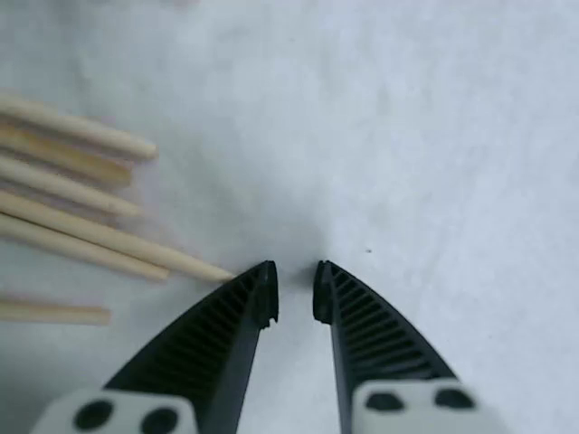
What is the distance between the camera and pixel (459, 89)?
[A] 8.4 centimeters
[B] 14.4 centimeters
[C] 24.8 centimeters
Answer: [B]
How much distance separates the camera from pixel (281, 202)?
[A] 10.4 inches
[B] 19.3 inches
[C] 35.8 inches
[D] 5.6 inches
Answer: [D]
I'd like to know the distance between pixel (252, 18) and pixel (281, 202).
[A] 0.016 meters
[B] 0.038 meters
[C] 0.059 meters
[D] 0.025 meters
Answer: [C]
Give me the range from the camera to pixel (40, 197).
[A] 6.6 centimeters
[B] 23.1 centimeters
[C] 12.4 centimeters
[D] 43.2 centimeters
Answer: [C]
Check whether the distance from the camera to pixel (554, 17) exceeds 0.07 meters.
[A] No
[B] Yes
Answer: [B]
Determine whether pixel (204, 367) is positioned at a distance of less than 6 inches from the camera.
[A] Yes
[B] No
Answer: [A]
